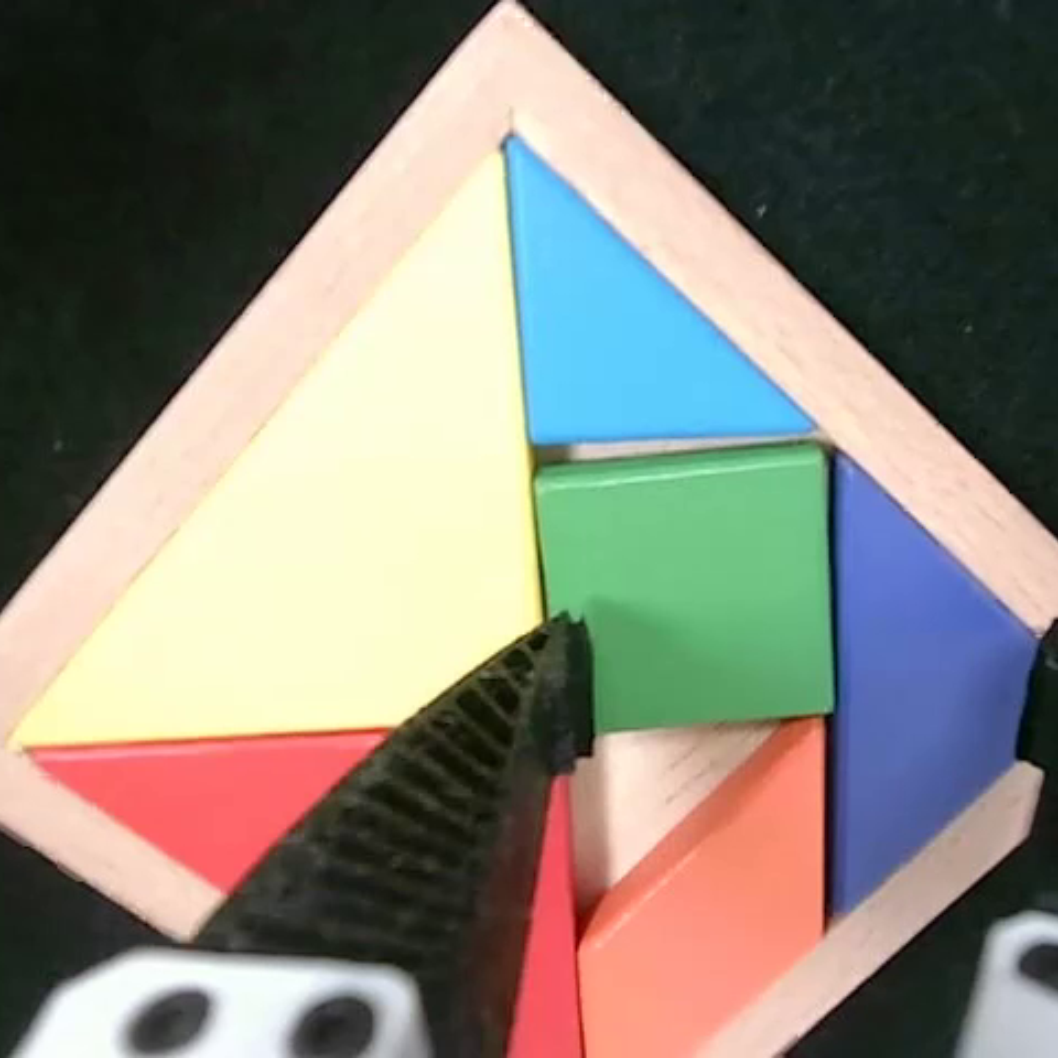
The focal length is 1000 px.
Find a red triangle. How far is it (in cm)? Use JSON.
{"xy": [184, 792], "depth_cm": 13.1}
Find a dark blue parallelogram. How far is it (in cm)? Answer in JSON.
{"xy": [913, 684], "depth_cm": 13.8}
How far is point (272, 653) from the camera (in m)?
0.130
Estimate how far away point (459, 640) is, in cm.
13.2
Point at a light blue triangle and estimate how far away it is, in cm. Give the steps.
Pixel: (613, 333)
Opposite edges: (527, 425), (667, 281)
Apparent span = √((667 - 527)² + (425 - 281)²) = 201 px
Physical span ≈ 2.5 cm
Distance = focal length × physical span / apparent span = 1000 × 2.5 / 201 = 12.4 cm
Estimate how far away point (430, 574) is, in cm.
13.0
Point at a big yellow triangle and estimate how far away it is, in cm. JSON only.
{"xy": [340, 530], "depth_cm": 12.7}
